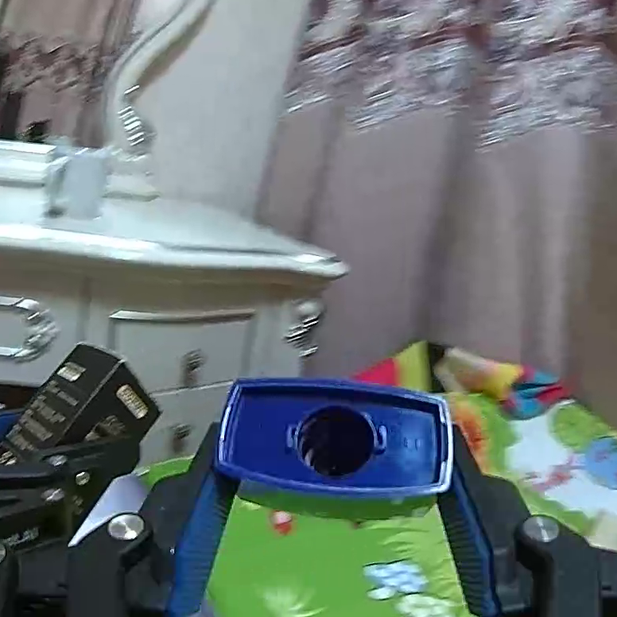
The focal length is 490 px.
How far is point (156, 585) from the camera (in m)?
0.067
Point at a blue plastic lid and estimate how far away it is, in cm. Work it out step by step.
Pixel: (343, 440)
Edges: (221, 422), (451, 455)
Apparent size = √((451 − 221)² + (455 − 422)²) = 232 px
Real size ≈ 5.0 cm
Depth = focal length × real size ÷ apparent size = 490 × 5.0 ÷ 232 = 10.6 cm
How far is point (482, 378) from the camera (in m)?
0.648
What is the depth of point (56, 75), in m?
2.918
